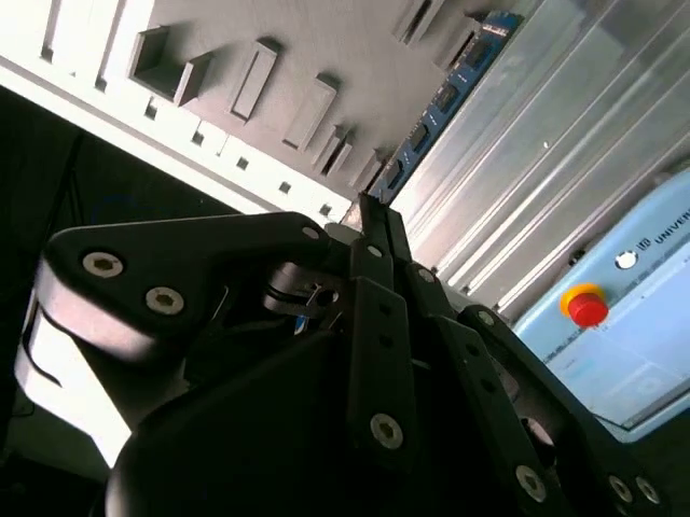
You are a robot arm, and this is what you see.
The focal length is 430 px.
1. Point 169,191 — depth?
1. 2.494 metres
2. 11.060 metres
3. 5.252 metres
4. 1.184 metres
4
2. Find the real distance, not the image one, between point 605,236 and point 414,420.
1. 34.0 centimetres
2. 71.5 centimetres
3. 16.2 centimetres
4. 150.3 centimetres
1
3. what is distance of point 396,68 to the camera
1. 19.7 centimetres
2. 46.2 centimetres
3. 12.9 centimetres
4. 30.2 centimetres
4
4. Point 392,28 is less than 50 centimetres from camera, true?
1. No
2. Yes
2
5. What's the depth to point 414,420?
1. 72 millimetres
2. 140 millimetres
1
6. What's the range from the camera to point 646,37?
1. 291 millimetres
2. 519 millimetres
1
